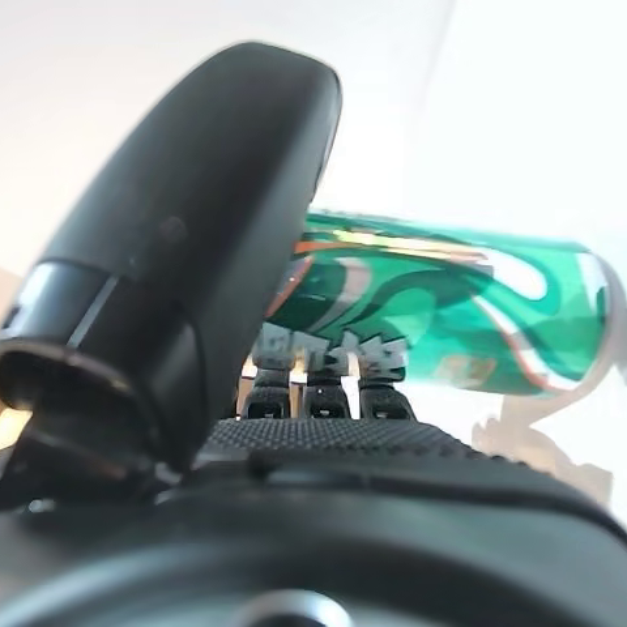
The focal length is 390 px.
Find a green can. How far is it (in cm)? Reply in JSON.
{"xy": [474, 310], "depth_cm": 13.2}
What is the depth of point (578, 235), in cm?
15.7
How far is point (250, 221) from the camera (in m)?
0.06
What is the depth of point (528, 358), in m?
0.14
